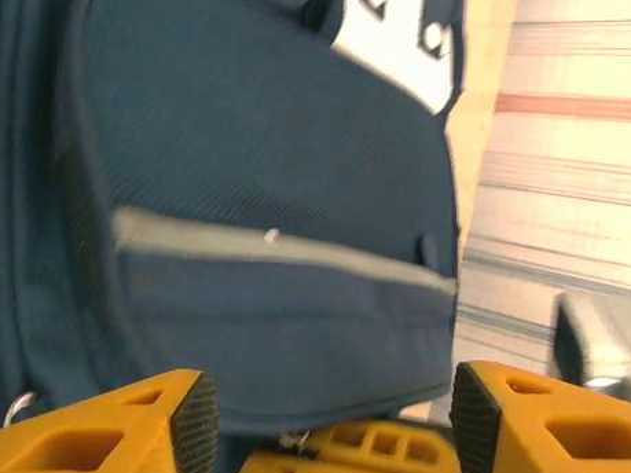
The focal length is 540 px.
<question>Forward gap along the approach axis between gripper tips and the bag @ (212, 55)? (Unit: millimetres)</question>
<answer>120 millimetres</answer>
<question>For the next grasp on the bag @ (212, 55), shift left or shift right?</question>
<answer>left</answer>
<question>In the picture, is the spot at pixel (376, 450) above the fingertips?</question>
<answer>no</answer>
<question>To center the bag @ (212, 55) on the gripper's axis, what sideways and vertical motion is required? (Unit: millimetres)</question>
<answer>left by 41 millimetres and up by 33 millimetres</answer>
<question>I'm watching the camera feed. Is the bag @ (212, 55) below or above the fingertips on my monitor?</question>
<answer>above</answer>
